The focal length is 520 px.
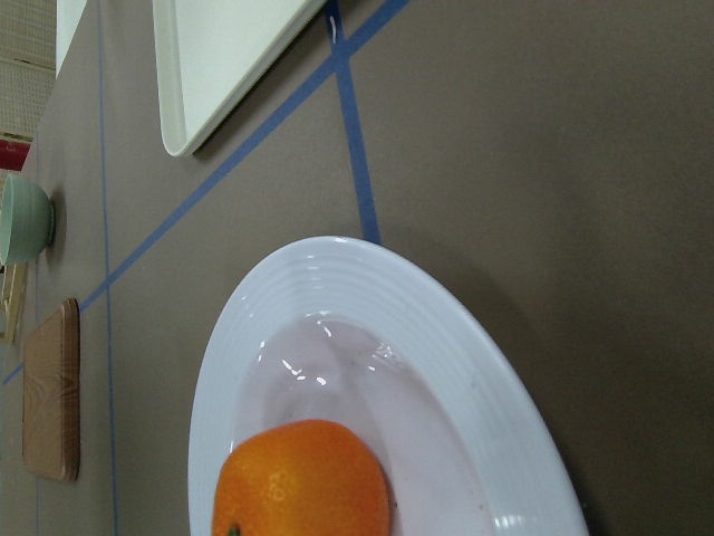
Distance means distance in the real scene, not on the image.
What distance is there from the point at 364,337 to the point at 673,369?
9.6cm

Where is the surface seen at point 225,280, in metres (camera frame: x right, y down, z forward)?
(-0.086, 0.009, 0.335)

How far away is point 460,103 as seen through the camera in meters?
0.194

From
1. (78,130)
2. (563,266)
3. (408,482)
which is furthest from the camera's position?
(78,130)

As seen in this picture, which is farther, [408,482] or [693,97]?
[408,482]

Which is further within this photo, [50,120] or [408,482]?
[50,120]

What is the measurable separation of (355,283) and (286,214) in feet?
0.373

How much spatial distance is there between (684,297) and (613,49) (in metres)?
0.074

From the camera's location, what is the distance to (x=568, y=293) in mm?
159

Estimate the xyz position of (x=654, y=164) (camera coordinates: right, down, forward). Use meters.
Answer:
(0.081, -0.028, 0.141)

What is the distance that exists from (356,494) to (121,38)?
53.6 cm

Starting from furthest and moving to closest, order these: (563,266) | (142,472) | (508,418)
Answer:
(142,472) > (563,266) > (508,418)

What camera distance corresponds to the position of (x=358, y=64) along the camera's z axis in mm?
240

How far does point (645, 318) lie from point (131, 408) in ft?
1.475

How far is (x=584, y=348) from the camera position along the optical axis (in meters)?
0.154

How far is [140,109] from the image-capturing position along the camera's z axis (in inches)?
18.90

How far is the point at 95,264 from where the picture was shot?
1.911 feet

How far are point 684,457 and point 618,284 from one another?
0.156 feet

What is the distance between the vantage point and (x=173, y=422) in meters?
0.393

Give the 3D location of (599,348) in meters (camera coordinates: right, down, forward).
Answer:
(0.070, 0.024, 0.150)

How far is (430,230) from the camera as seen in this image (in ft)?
0.666

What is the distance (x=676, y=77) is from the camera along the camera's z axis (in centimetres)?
13.8

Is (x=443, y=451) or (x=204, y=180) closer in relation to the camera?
(x=443, y=451)
